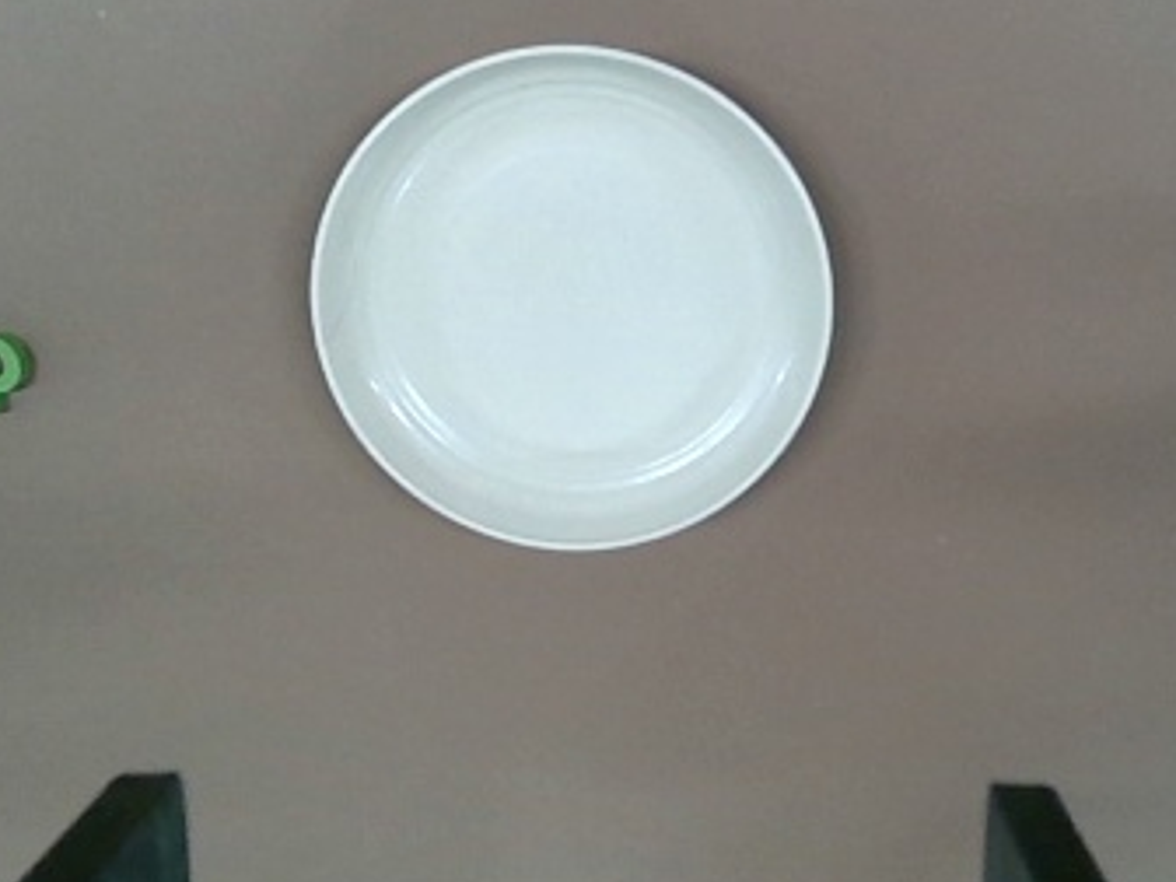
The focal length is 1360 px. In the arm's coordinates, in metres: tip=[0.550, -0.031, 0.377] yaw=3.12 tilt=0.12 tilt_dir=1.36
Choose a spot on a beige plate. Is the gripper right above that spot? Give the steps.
Beige plate: at (575, 295)
Spot straight below the gripper: (672, 249)
Error right in the picture ≈ -0.038 m
Error up in the picture ≈ -0.019 m
Picture right, in the arm's axes = (cos(yaw), sin(yaw)) = (cos(3.12), sin(3.12)) = (-1.000, 0.022)
Picture up, in the arm's axes = (-sin(yaw), cos(yaw)) = (-0.022, -1.000)
Move = error right · picture right + error up · picture up = -0.038 · (-1.000, 0.022) + (-0.019) · (-0.022, -1.000) = (0.038, 0.018) m
Goal = tip + move = (0.550, -0.031) + (0.038, 0.018) = (0.588, -0.013) m
Length of the move = √(0.038² + 0.018²) = 0.042 m
Lined up (within 0.02 m)? 0.042 ≥ 0.02, so no
